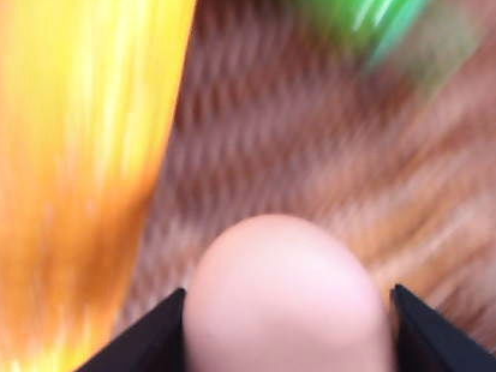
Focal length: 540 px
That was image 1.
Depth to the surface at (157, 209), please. Around 6.7 inches.
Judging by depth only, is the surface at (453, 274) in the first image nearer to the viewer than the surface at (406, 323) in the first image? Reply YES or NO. NO
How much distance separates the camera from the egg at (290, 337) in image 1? The depth is 3.8 inches.
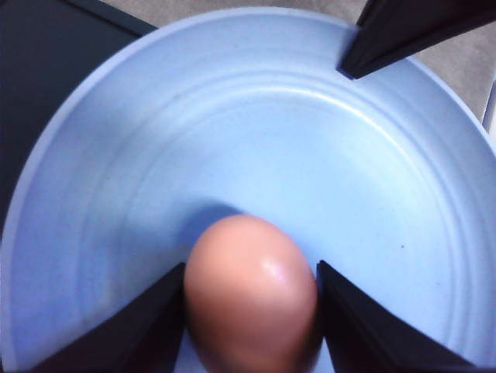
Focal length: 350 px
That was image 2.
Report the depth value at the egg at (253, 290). I'd say 3.7 inches.
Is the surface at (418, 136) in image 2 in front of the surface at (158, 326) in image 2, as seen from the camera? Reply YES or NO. NO
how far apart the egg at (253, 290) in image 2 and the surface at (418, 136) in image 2 Looks like 4.5 inches.
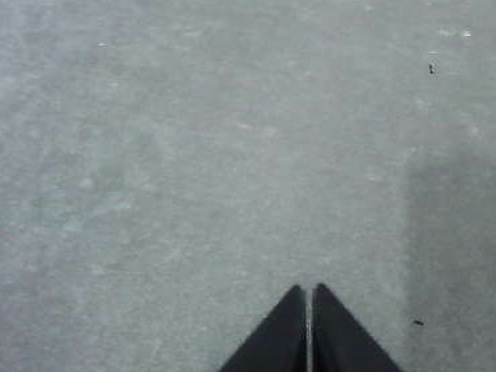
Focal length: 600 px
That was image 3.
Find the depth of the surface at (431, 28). I'd estimate 20.6 inches.
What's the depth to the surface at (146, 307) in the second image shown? Approximately 3.6 inches.
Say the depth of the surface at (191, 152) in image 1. Looks like 6.7 inches.
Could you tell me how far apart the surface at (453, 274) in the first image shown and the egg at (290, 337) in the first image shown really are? Somewhere around 4.3 inches.
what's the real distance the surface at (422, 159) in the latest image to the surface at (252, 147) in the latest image Somewhere around 4.1 inches.
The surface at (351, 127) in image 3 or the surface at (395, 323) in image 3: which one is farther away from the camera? The surface at (351, 127) in image 3 is further away.
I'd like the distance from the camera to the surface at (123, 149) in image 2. The camera is 5.1 inches from the surface at (123, 149) in image 2.
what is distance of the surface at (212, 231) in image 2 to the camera It's 4.3 inches away.
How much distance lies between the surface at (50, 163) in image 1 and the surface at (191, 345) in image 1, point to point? I'd say 1.9 inches.
